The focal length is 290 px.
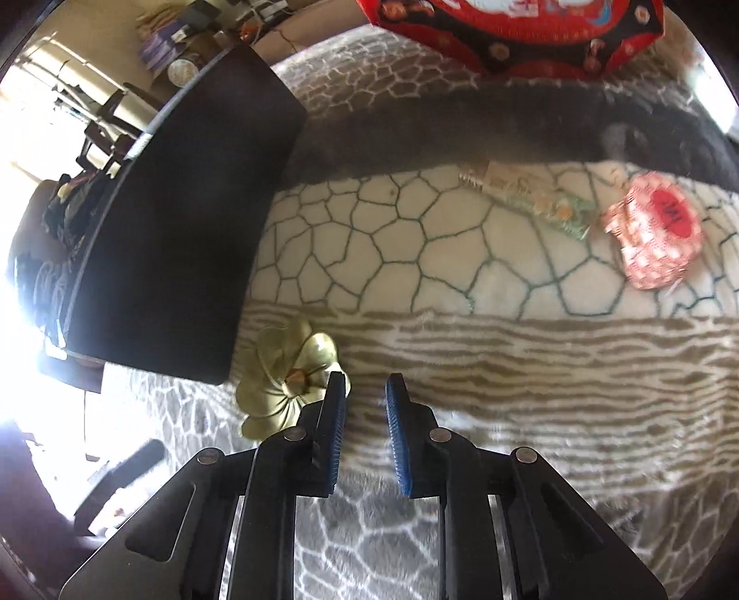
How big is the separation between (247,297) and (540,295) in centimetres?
18.6

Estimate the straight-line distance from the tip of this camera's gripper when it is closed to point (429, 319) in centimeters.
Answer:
4.3

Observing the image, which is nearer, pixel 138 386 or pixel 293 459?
pixel 293 459

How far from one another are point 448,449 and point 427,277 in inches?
3.57

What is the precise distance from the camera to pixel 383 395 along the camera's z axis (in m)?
0.13

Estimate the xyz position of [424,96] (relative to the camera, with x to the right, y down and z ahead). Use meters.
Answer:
(0.050, -0.176, 0.187)

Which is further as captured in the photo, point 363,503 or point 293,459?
point 363,503

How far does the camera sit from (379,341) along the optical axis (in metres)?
0.14

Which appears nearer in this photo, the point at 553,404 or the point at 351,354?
the point at 553,404

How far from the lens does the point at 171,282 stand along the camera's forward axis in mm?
141

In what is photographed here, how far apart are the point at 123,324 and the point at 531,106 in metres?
0.30

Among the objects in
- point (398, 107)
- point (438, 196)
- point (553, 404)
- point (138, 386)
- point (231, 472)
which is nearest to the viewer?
point (231, 472)

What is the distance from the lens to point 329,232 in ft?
0.59

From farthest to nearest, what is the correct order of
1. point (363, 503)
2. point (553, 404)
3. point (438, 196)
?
point (438, 196)
point (363, 503)
point (553, 404)

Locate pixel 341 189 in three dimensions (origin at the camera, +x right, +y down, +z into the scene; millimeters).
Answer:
(-16, -83, 188)

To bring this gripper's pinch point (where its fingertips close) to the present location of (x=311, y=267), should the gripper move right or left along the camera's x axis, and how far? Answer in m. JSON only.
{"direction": "left", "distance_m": 0.034}

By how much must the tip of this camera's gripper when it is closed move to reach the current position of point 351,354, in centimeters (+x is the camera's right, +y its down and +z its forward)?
(-0.8, -1.2, 1.7)

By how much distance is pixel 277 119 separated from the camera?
217 millimetres

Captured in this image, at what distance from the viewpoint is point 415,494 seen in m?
0.06

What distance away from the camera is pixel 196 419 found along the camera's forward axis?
0.19 metres

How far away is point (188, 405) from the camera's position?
0.641 feet

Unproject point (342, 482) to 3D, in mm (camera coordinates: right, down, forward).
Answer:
(-12, 90, 126)

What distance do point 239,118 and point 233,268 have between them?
0.13 m

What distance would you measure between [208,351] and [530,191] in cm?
22.1

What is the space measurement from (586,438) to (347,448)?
115 millimetres

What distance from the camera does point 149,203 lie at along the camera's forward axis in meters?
0.12

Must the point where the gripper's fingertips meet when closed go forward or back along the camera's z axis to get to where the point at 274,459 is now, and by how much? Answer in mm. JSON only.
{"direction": "back", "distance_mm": 65}
